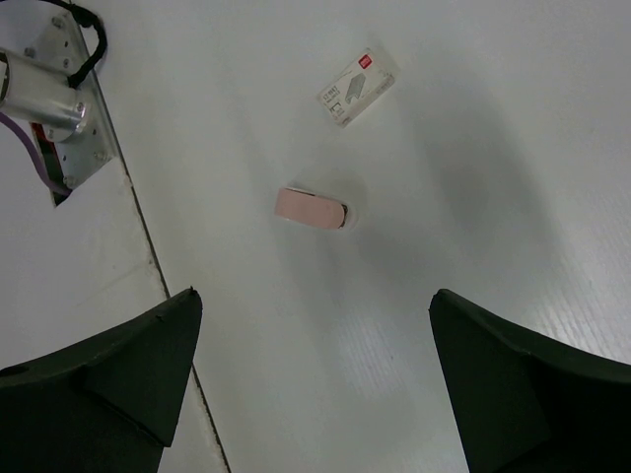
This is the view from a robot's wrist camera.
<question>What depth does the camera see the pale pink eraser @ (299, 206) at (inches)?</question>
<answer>11.8</answer>
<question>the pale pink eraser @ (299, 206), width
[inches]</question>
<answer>0.9</answer>
